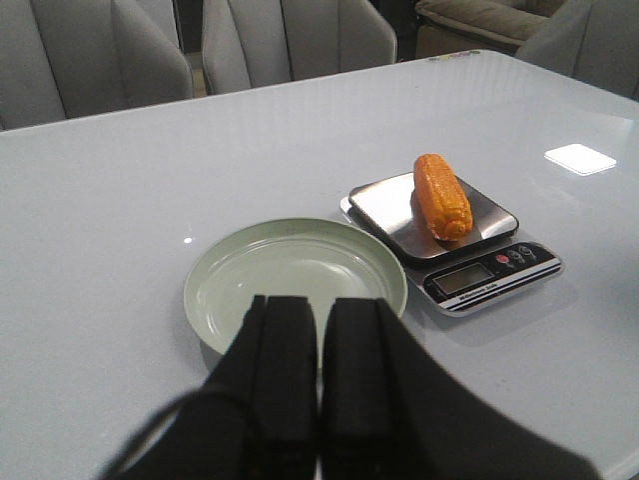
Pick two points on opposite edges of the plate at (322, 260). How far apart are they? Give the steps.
Actual span ≈ 19.5 cm
Edge pixels: (184, 289), (404, 278)
Span in pixels = √((404 − 184)² + (289 − 278)²) = 220 px
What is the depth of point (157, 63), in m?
1.009
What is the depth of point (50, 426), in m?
0.357
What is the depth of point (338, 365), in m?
0.091
